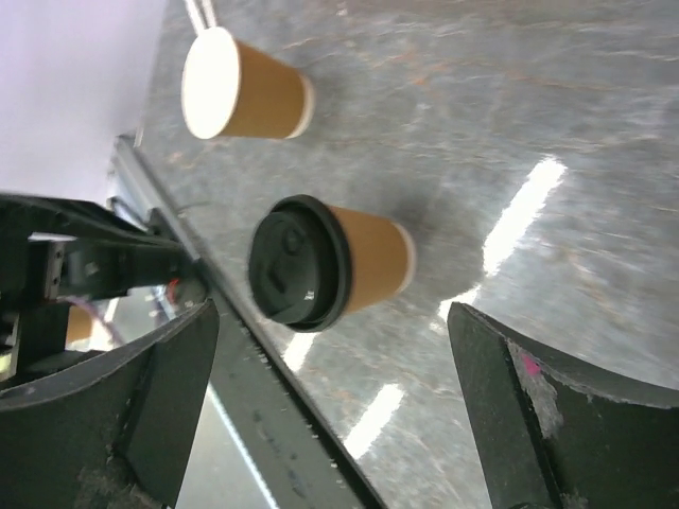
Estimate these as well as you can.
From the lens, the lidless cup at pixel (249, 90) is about 32.5 centimeters away.
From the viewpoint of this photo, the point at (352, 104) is 35.5 centimeters away.
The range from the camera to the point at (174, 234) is 59.6 centimeters.
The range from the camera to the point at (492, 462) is 11.0 centimeters.
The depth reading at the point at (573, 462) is 7.3 centimeters.
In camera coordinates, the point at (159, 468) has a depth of 10.1 centimeters.
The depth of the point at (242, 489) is 49.9 centimeters.
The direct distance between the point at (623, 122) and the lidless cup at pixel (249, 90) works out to 25.3 centimeters.
